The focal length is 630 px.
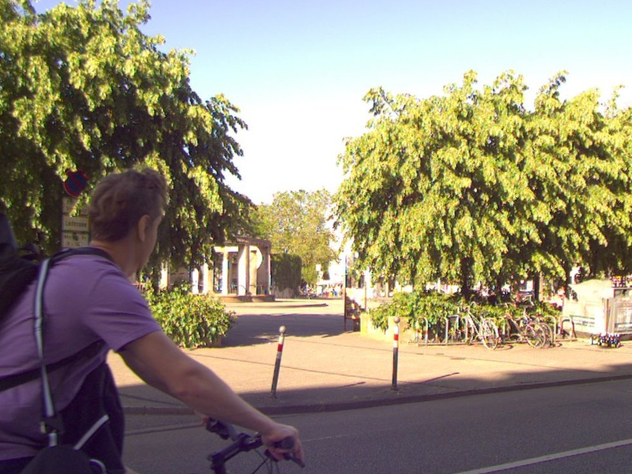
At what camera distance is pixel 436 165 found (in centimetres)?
1595

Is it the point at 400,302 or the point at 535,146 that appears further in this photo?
the point at 535,146

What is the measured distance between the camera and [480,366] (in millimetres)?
11532

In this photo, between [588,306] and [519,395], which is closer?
[519,395]

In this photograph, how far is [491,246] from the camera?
15.9 metres

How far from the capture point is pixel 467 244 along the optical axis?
52.3 feet

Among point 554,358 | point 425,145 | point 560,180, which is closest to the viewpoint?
point 554,358

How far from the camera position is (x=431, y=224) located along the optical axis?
52.9 ft

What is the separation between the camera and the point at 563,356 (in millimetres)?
13391

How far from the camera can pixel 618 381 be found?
10.5 meters

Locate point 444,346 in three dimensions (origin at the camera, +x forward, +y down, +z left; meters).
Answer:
(14.47, 2.42, -2.96)

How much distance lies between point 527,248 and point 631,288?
10.0 ft

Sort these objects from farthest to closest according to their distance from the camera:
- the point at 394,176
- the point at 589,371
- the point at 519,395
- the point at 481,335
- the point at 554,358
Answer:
the point at 394,176 → the point at 481,335 → the point at 554,358 → the point at 589,371 → the point at 519,395

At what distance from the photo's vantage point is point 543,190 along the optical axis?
16.8 m

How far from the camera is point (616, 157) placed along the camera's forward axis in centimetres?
1819

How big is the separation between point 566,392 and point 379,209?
8673 millimetres

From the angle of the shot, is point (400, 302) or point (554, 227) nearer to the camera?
point (400, 302)

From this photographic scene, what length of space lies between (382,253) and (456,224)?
7.07 feet

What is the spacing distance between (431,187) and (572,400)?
7.89 m

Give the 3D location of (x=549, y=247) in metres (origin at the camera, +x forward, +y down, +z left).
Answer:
(18.19, 0.29, -6.67)

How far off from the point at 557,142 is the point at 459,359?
845 cm

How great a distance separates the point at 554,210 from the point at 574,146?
74.8 inches

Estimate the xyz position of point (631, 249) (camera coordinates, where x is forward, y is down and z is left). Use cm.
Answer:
(1940, 38, -959)
